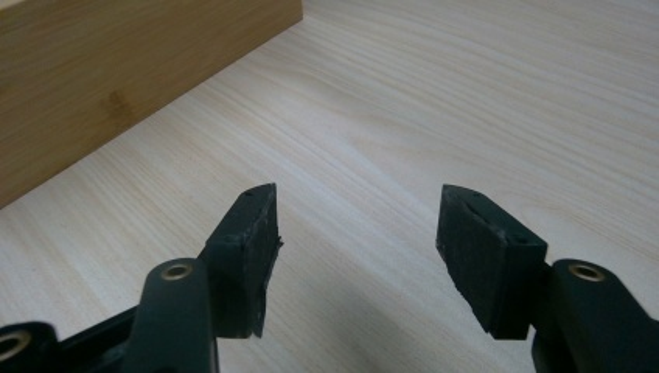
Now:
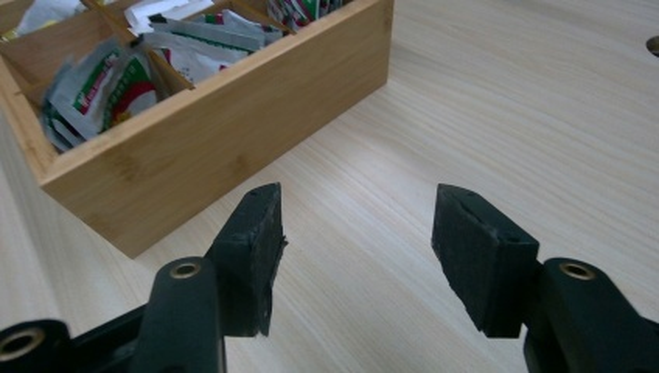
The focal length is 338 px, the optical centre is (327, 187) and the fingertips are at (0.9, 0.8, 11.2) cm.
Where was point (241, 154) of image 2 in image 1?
[116, 90]
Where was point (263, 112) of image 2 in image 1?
[135, 37]
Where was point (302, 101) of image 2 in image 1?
[190, 29]
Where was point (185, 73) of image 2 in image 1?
out of view
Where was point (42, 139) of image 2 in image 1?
out of view
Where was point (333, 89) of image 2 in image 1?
[231, 18]
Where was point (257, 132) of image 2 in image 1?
[133, 64]
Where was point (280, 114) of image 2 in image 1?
[162, 42]
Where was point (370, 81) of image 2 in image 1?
[280, 15]
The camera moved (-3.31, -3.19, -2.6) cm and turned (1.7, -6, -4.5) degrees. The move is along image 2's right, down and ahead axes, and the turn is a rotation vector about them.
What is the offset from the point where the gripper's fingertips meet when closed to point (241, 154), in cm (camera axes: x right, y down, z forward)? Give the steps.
Match in image 1: (116, 90)
Lens distortion: small
With the camera's turn undone = (116, 90) rotated by (-1.7, 6, 4.5) degrees = (171, 92)
Shift in x = 171 − 241 = -70 px
Pixels from centre = 171 − 327 = -156 px
Depth = (focal length × move right − pixels from centre × move ahead) / shift = (338 × (-3.31) − (-156) × (-2.6)) / (-70) = (-1118.78 − 405.6) / (-70) = -1524.38 / (-70) = 21.8 cm
Right of the camera = (x − centre x) × depth / focal length = (241 − 327) × 21.8 / 338 = -5.5 cm
Down from the camera = (y − centre y) × depth / focal length = (154 − 187) × 21.8 / 338 = -2.1 cm
Offset = (right, down, depth) − fingertips = (-5.5, -2.1, 21.8) − (0.9, 0.8, 11.2) = (-6.4, -2.9, 10.6) cm
Would the fingertips close on that exact spot? no
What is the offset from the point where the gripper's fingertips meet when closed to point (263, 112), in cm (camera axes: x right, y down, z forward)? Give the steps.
Match in image 1: (135, 37)
Lens distortion: small
With the camera's turn undone = (135, 37) rotated by (-1.7, 6, 4.5) degrees = (192, 44)
Shift in x = 192 − 263 = -71 px
Pixels from centre = 192 − 327 = -135 px
Depth = (focal length × move right − pixels from centre × move ahead) / shift = (338 × (-3.31) − (-135) × (-2.6)) / (-71) = (-1118.78 − 351) / (-71) = -1469.78 / (-71) = 20.7 cm
Right of the camera = (x − centre x) × depth / focal length = (263 − 327) × 20.7 / 338 = -3.9 cm
Down from the camera = (y − centre y) × depth / focal length = (112 − 187) × 20.7 / 338 = -4.6 cm
Offset = (right, down, depth) − fingertips = (-3.9, -4.6, 20.7) − (0.9, 0.8, 11.2) = (-4.8, -5.4, 9.5) cm
Would the fingertips close on that exact spot? no
